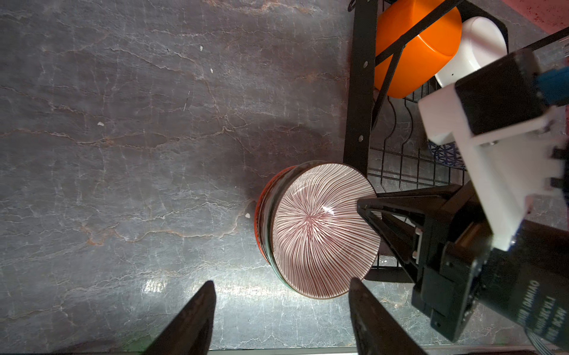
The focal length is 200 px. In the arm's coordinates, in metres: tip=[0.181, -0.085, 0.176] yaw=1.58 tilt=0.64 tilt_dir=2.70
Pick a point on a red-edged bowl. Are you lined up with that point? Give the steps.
Red-edged bowl: pixel (257, 214)
Spot straight below the gripper: (241, 232)
Offset right in the picture ~ 0.009 m
Offset up in the picture ~ 0.025 m
Picture right, in the arm's axes = (cos(yaw), sin(yaw)) = (cos(1.58), sin(1.58)) = (-0.009, 1.000)
Picture up, in the arm's axes = (-sin(yaw), cos(yaw)) = (-1.000, -0.009)
Move = offset right * picture right + offset up * picture up = 0.009 * (-0.009, 1.000) + 0.025 * (-1.000, -0.009) = (-0.025, 0.009) m
Goal = tip + move = (0.181, -0.085) + (-0.025, 0.009) = (0.156, -0.076) m
Distance to move = sqrt((-0.025)**2 + 0.009**2) = 0.027 m
Lined up (within 0.02 m)? 0.027 >= 0.02, so no
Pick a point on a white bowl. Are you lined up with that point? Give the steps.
White bowl: pixel (481, 46)
Spot straight below the gripper: (241, 232)
Offset right in the picture ~ 0.350 m
Offset up in the picture ~ 0.257 m
Picture right, in the arm's axes = (cos(yaw), sin(yaw)) = (cos(1.58), sin(1.58)) = (-0.009, 1.000)
Picture up, in the arm's axes = (-sin(yaw), cos(yaw)) = (-1.000, -0.009)
Move = offset right * picture right + offset up * picture up = 0.350 * (-0.009, 1.000) + 0.257 * (-1.000, -0.009) = (-0.260, 0.348) m
Goal = tip + move = (0.181, -0.085) + (-0.260, 0.348) = (-0.079, 0.263) m
Distance to move = sqrt((-0.260)**2 + 0.348**2) = 0.434 m
Lined up (within 0.02 m)? 0.434 >= 0.02, so no
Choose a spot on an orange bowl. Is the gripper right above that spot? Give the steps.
Orange bowl: pixel (416, 52)
Spot straight below the gripper: (241, 232)
Offset right in the picture ~ 0.191 m
Offset up in the picture ~ 0.201 m
Picture right, in the arm's axes = (cos(yaw), sin(yaw)) = (cos(1.58), sin(1.58)) = (-0.009, 1.000)
Picture up, in the arm's axes = (-sin(yaw), cos(yaw)) = (-1.000, -0.009)
Move = offset right * picture right + offset up * picture up = 0.191 * (-0.009, 1.000) + 0.201 * (-1.000, -0.009) = (-0.203, 0.189) m
Goal = tip + move = (0.181, -0.085) + (-0.203, 0.189) = (-0.022, 0.104) m
Distance to move = sqrt((-0.203)**2 + 0.189**2) = 0.277 m
Lined up (within 0.02 m)? 0.277 >= 0.02, so no
